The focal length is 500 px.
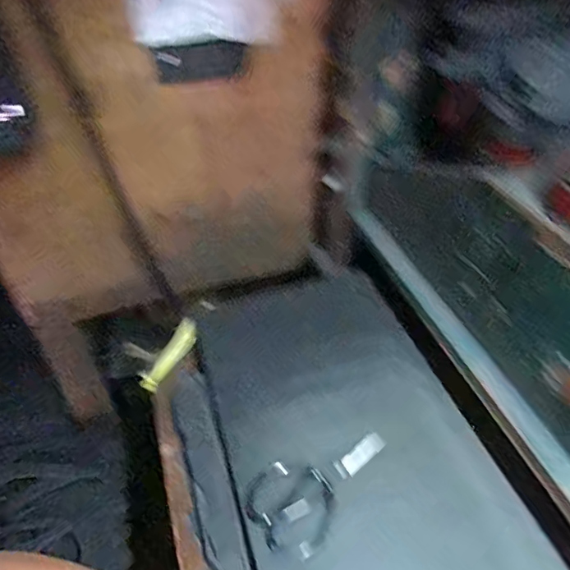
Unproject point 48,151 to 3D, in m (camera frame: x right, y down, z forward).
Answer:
(-0.435, -0.245, 0.908)

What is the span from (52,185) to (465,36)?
76.1cm

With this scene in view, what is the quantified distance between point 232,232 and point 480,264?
0.679 m

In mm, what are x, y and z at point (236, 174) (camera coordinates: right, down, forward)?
(-110, -249, 1115)

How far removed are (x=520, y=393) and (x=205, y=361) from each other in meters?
0.442

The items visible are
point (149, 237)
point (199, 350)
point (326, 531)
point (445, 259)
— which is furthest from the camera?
point (149, 237)

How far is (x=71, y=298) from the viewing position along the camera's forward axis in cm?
113.3

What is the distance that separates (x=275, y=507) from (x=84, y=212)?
2.404 feet

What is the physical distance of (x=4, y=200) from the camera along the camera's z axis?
0.929m

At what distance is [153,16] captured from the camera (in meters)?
0.761

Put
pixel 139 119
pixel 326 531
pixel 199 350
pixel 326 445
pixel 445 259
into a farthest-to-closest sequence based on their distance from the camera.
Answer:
pixel 139 119 > pixel 199 350 > pixel 445 259 > pixel 326 445 > pixel 326 531

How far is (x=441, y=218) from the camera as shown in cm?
74.4

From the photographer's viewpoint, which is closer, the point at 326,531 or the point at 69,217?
the point at 326,531

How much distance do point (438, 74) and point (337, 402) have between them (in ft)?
1.567

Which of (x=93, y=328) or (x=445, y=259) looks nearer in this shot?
(x=445, y=259)

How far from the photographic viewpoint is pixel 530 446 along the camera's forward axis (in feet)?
1.893

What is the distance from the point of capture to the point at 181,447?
2.295 feet

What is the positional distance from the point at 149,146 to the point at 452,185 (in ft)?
1.943

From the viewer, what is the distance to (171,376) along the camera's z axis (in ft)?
2.645

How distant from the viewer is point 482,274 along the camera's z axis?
0.668 metres

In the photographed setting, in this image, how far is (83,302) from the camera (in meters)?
1.154

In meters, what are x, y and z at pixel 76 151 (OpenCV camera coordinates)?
(-0.392, -0.251, 0.932)

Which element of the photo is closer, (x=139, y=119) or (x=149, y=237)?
(x=139, y=119)
